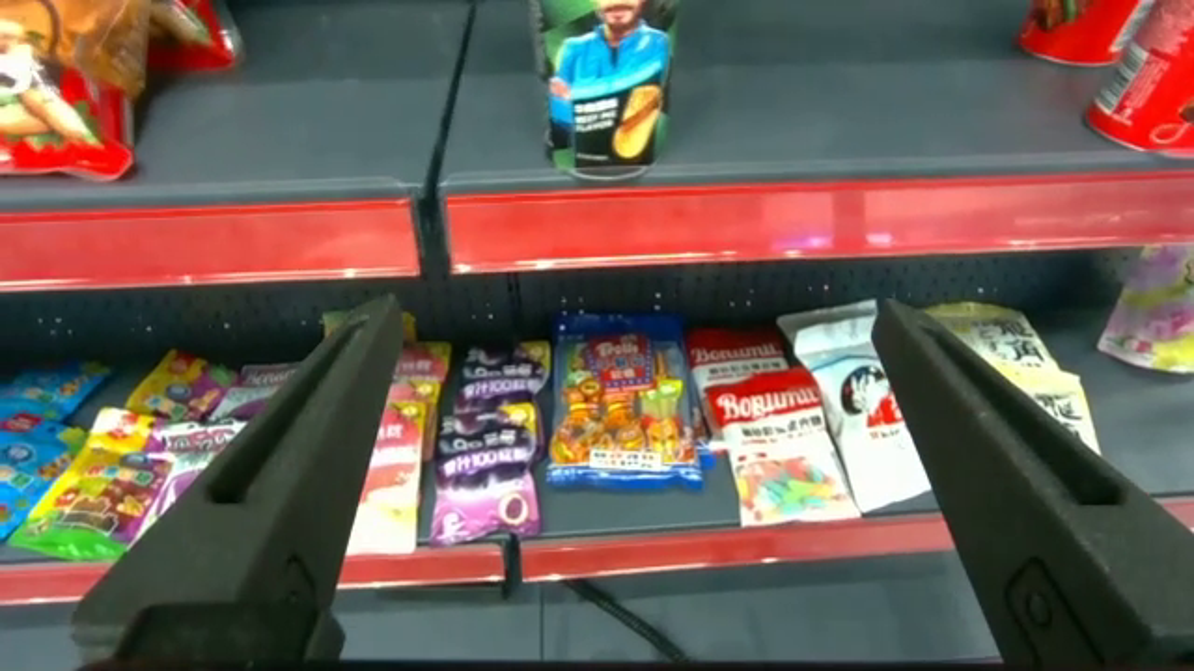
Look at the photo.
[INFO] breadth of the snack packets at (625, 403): 15.1 cm.
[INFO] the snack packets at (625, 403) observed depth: 69.1 cm.
